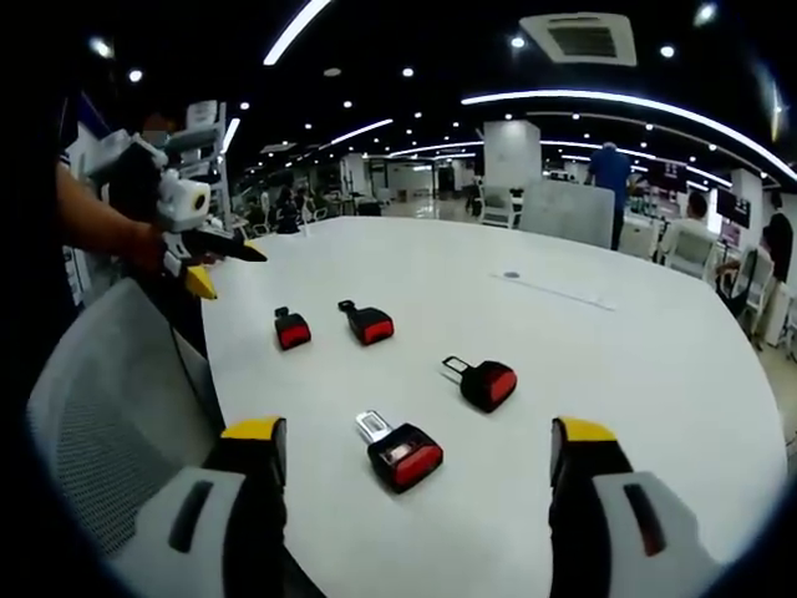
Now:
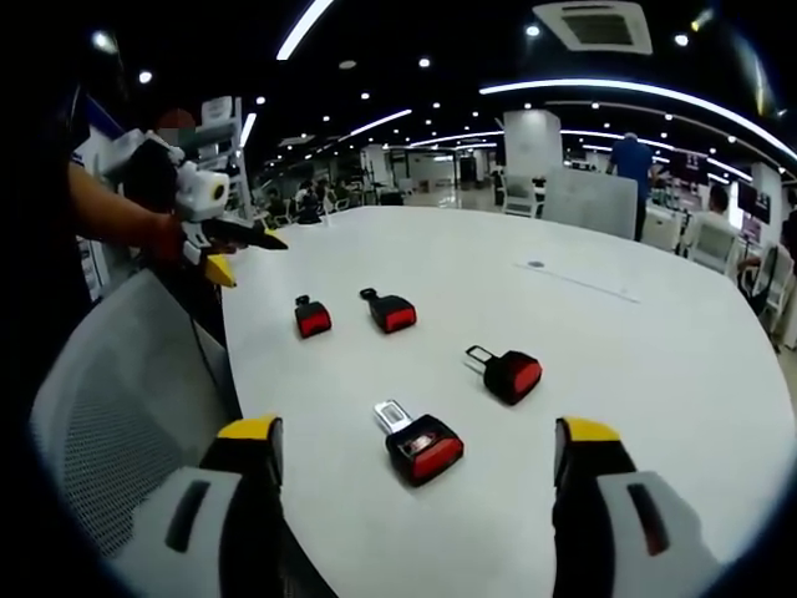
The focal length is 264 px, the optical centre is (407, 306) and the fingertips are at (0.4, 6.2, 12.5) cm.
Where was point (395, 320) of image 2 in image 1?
[373, 332]
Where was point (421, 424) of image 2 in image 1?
[401, 432]
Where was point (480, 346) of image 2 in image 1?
[456, 357]
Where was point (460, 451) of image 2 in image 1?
[439, 458]
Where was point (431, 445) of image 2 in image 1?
[412, 453]
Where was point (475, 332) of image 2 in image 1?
[450, 342]
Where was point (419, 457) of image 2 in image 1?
[401, 464]
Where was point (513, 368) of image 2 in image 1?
[489, 377]
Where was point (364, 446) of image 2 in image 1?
[346, 455]
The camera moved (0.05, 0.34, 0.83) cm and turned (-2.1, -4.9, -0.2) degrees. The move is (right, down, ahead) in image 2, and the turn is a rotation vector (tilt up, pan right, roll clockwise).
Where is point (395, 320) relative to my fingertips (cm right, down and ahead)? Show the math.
Same point in image 1: (373, 332)
Lens distortion: small
With the camera's turn undone = (373, 332) rotated by (2.1, 4.9, 0.2) degrees = (396, 322)
Shift in y = 322 - 320 = 2 px, too small to triangulate
Estimated depth ≈ 35.6 cm
Right of the camera = (x - centre x) × depth / focal length = (395 - 407) × 35.6 / 264 = -1.6 cm
Down from the camera = (y - centre y) × depth / focal length = (320 - 306) × 35.6 / 264 = 1.9 cm
From the fingertips = (right, down, depth) - fingertips = (-1.6, 1.9, 35.6) - (0.4, 6.2, 12.5) = (-2.0, -4.3, 23.1) cm
Between the fingers? no
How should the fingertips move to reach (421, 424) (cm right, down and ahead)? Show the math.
Same point in image 1: (401, 432)
Lens distortion: small
With the camera's turn undone = (401, 432) rotated by (2.1, 4.9, 0.2) degrees = (423, 421)
Shift in y = 421 - 424 = -3 px, too small to triangulate
Estimated depth ≈ 19.5 cm
Right of the camera ≈ 1.1 cm
Down from the camera ≈ 9.3 cm
From the fingertips = (right, down, depth) - fingertips = (1.1, 9.3, 19.5) - (0.4, 6.2, 12.5) = (0.7, 3.1, 7.0) cm
Between the fingers? no
